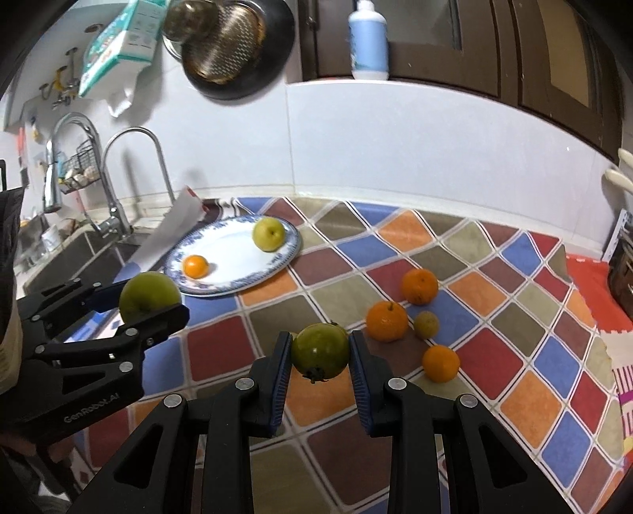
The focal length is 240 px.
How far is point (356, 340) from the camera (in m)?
0.104
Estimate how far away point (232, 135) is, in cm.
38.8
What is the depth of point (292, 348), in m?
0.109
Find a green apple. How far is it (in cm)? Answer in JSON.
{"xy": [150, 291], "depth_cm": 13.4}
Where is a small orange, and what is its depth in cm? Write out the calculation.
Location: (387, 320)
Opposite edges: (366, 321), (408, 321)
Size in pixels = 408 - 366 = 42 px
Real size: about 4.0 cm
Depth = focal length * real size / size in pixels = 240 * 4.0 / 42 = 22.9 cm
